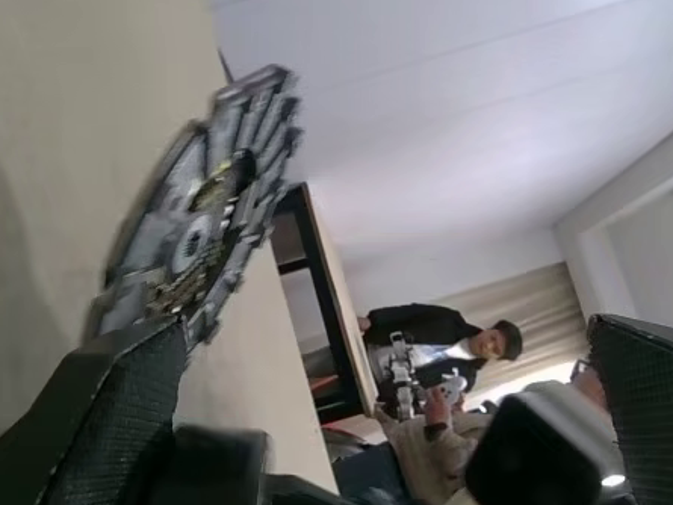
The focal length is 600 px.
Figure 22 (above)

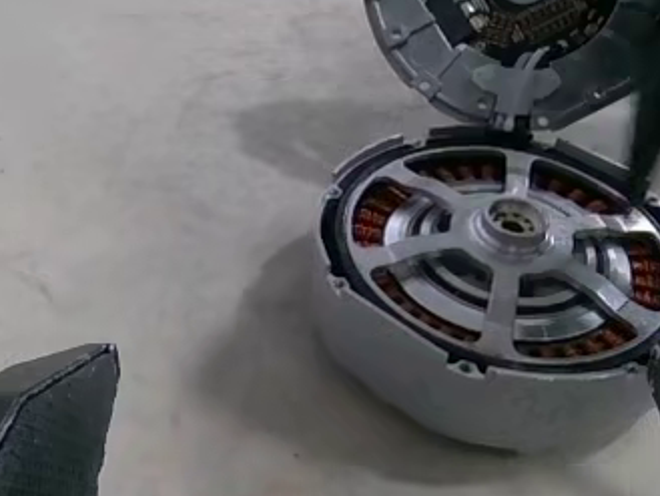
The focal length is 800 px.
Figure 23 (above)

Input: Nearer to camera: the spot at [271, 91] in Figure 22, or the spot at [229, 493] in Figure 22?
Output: The spot at [229, 493] in Figure 22, I think.
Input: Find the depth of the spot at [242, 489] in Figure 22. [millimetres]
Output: Depth: 73 millimetres.
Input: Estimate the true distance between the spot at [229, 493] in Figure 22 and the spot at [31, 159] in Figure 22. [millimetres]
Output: Around 150 millimetres, point to point.
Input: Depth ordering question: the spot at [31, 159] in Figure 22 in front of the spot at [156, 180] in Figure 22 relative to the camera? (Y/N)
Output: N
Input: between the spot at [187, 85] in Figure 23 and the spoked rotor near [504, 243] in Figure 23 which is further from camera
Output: The spot at [187, 85] in Figure 23 is further away.
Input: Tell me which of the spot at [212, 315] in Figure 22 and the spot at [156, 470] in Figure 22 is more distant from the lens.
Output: The spot at [212, 315] in Figure 22 is further away.
